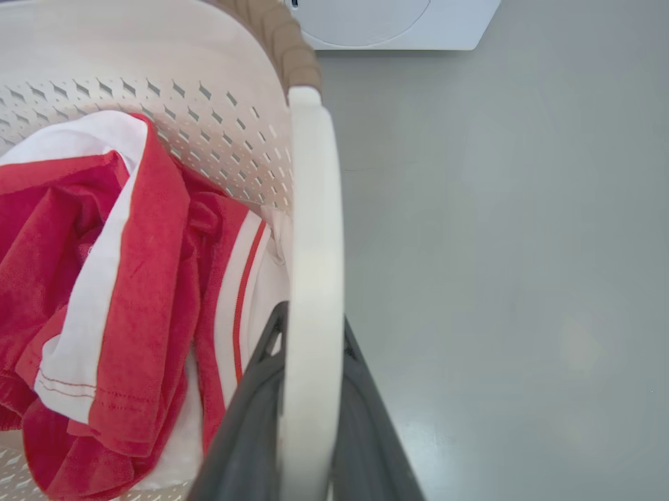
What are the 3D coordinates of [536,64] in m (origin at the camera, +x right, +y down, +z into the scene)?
(0.125, -0.116, 0.220)

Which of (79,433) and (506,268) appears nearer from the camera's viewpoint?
(79,433)

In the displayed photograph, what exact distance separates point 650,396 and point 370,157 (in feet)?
0.679

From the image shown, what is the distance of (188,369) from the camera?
15.0 cm

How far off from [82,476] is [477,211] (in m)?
0.242

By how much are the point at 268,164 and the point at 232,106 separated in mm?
29

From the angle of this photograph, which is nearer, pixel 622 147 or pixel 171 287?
pixel 171 287

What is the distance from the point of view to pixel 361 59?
22.7 cm

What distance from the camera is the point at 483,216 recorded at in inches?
8.20

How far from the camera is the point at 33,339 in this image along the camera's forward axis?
142 mm

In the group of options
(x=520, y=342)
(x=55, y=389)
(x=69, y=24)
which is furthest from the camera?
(x=520, y=342)

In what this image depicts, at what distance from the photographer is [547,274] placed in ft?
0.656

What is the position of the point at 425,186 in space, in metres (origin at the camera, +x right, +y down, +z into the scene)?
(0.055, -0.039, 0.214)

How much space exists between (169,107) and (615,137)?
244 mm

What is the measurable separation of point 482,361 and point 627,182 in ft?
0.432

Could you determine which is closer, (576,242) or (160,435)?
(160,435)

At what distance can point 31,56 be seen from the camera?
0.368ft

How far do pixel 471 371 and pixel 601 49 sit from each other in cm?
21.3

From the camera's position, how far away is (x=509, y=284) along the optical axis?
0.659 ft

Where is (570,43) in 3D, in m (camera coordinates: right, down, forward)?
(0.148, -0.130, 0.222)

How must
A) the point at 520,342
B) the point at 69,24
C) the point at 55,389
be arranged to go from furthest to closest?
the point at 520,342 > the point at 55,389 > the point at 69,24

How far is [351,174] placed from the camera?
0.219 metres

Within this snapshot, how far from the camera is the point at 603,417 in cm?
19.2
